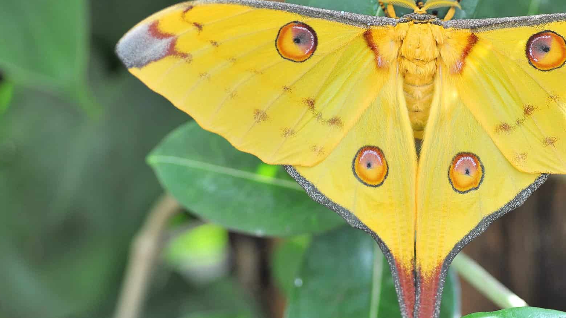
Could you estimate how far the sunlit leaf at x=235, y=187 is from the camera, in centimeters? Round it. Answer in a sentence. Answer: The range from the camera to the sunlit leaf at x=235, y=187 is 27 cm.
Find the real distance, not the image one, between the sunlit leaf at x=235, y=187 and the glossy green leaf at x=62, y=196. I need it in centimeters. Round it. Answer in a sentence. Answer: The actual distance between the sunlit leaf at x=235, y=187 and the glossy green leaf at x=62, y=196 is close to 12 cm.
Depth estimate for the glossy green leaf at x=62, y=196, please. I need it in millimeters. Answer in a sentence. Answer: In this image, the depth of the glossy green leaf at x=62, y=196 is roughly 353 mm.
